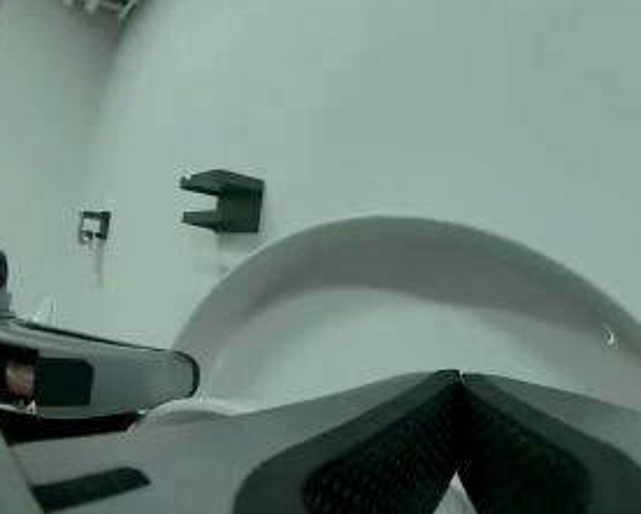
- Check whether the distance from the camera to the toilet seat at 428,257 exceeds 0.3 meters.
- no
- What is the distance between the camera and pixel 635,294?
- 0.238 meters
- Tell me if pixel 291,203 is beyond 0.47 meters from the camera.
- yes
- Okay, pixel 265,340 versus pixel 189,70: which one's closer to the camera?
- pixel 265,340
- depth from camera for pixel 607,3
- 0.248 meters
- I want the one farther from the camera, pixel 486,317 or pixel 166,252.
- pixel 166,252
